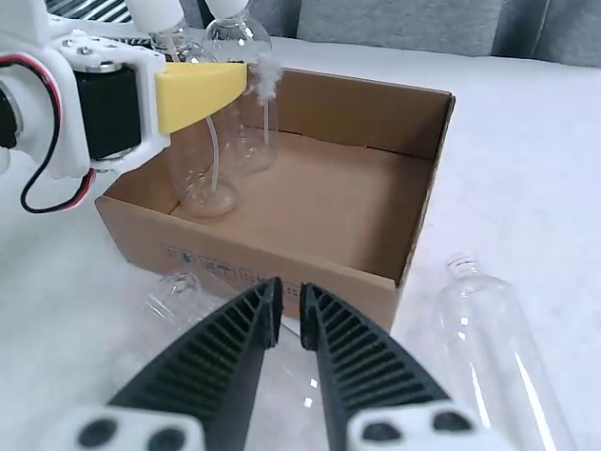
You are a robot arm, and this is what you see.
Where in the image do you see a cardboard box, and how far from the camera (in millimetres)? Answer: (381, 115), 306 mm
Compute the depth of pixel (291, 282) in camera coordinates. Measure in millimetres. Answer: 216 mm.
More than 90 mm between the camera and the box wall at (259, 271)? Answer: Yep.
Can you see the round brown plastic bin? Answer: Nope.
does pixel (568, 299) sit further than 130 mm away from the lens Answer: Yep.
